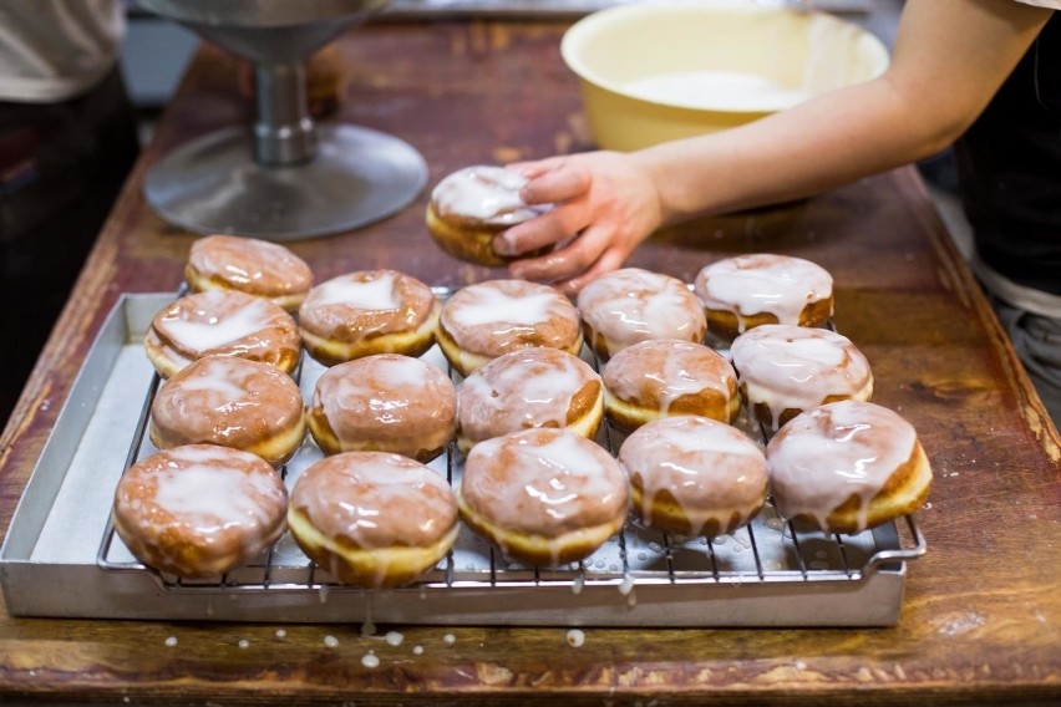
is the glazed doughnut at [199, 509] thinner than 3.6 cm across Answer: no
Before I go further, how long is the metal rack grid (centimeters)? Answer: roughly 43.0 cm
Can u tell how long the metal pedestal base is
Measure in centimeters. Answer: roughly 21.8 cm
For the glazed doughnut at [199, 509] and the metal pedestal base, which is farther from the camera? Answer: the metal pedestal base
